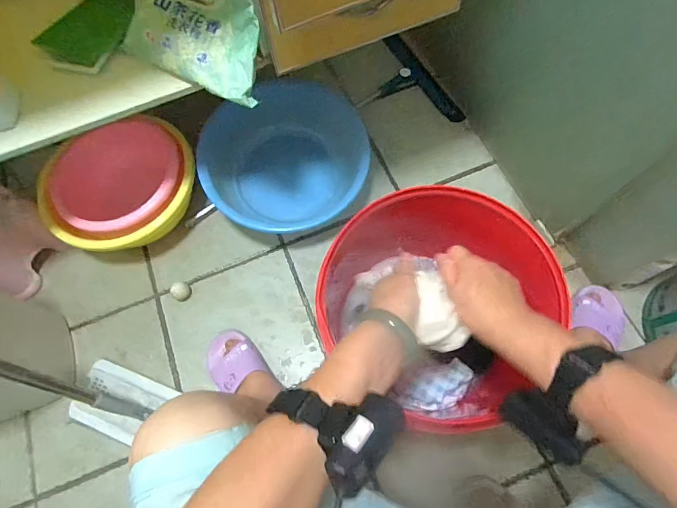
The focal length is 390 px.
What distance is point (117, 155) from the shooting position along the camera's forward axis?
1010 mm

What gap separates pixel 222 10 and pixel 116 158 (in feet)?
1.999

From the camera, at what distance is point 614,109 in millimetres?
628

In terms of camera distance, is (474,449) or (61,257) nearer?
(474,449)

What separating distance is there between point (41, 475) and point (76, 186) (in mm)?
621

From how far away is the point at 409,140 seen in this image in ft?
3.262

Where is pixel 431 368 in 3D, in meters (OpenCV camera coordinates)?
(0.151, 0.186, 0.634)

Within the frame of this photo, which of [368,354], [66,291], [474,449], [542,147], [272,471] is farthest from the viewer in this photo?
[66,291]

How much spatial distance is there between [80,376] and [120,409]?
189mm

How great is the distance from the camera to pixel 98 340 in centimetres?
83.2

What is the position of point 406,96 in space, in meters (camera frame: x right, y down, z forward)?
(0.176, -0.407, 1.009)

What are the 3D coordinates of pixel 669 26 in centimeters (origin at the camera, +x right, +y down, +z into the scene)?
(44.4, -30.6, 52.4)

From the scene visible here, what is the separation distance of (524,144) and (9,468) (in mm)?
1261

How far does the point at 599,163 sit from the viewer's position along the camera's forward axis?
69.3cm

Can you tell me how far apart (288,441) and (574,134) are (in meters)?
0.730

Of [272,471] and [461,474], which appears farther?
[461,474]

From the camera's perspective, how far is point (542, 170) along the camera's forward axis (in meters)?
0.814

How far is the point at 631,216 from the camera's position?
2.201 ft

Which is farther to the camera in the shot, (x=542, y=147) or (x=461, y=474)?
(x=542, y=147)

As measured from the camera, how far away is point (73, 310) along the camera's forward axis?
858 mm

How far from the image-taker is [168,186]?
864 millimetres

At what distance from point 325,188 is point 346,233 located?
469 millimetres

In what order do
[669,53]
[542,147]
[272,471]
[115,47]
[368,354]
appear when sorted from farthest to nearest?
1. [542,147]
2. [115,47]
3. [669,53]
4. [368,354]
5. [272,471]
